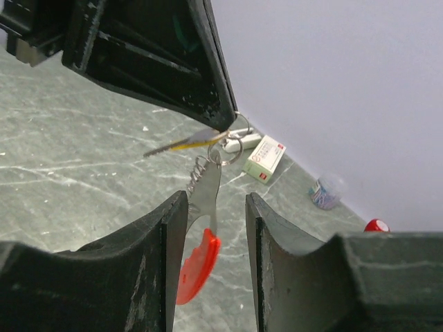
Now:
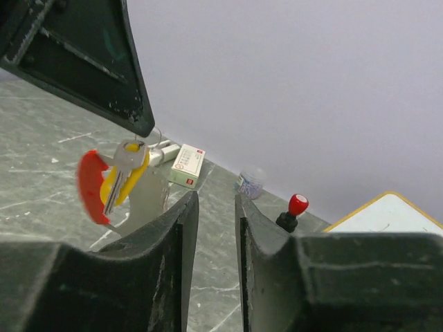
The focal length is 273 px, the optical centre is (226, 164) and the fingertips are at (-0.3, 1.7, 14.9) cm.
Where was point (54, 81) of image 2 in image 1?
[130, 75]
